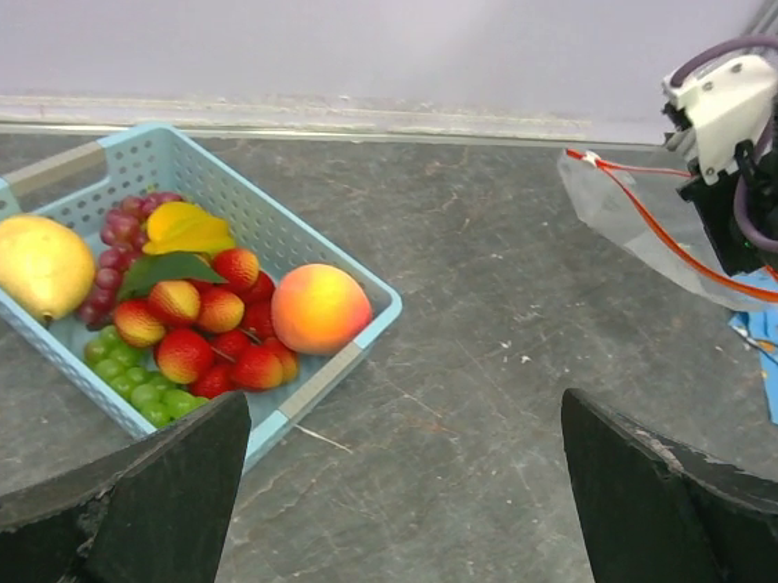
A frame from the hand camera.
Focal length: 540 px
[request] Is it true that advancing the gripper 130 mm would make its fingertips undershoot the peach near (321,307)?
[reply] Yes.
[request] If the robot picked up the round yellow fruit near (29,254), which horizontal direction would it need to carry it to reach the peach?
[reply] Right.
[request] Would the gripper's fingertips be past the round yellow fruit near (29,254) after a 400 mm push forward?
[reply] Yes.
